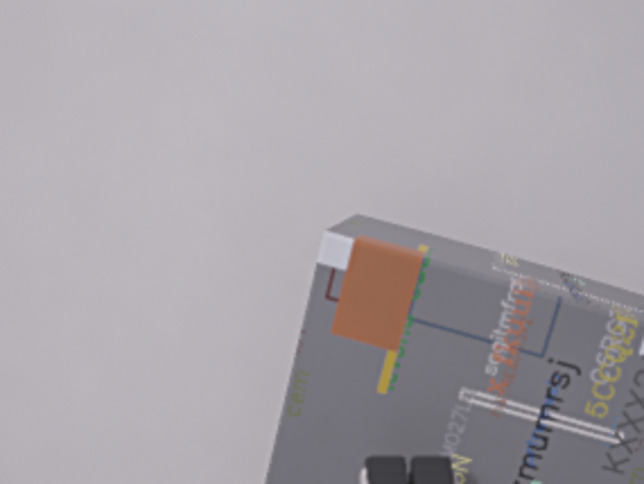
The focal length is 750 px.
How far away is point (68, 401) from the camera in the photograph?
0.629 ft

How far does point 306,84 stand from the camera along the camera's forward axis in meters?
0.168

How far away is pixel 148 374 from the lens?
0.608ft

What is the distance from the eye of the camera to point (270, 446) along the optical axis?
181 millimetres

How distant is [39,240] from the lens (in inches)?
7.38

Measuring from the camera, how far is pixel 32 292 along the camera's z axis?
190 mm
